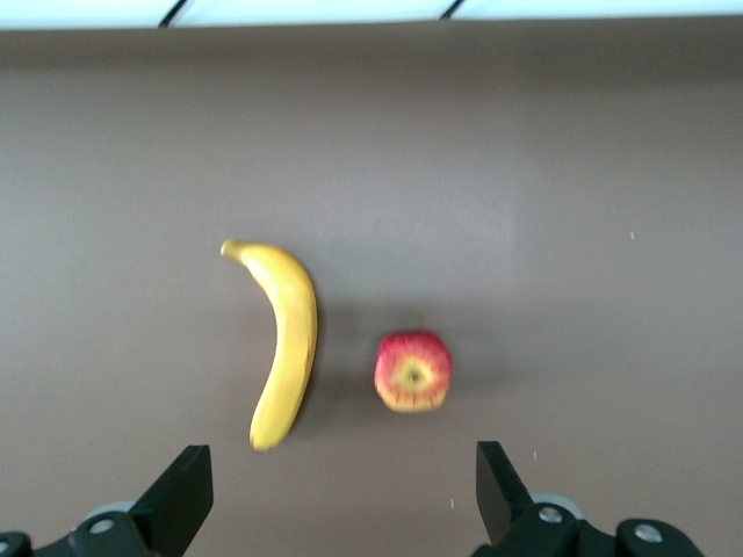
The banana at (x=288, y=344) lies to the gripper's left.
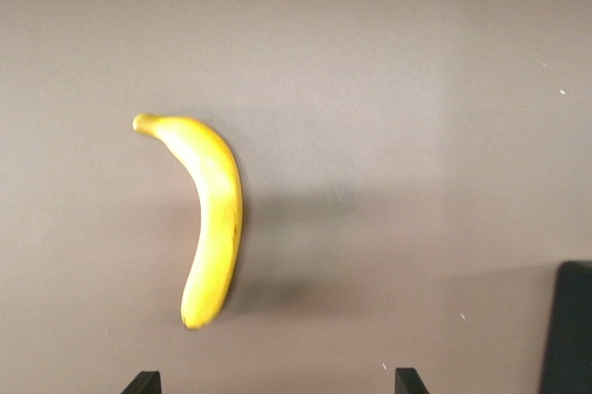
The banana at (x=215, y=219) lies to the gripper's left.
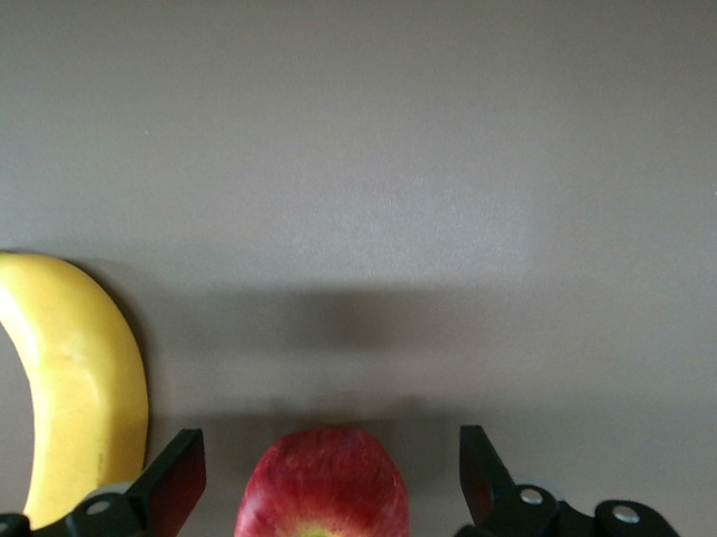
The banana at (x=78, y=380) lies to the gripper's left.
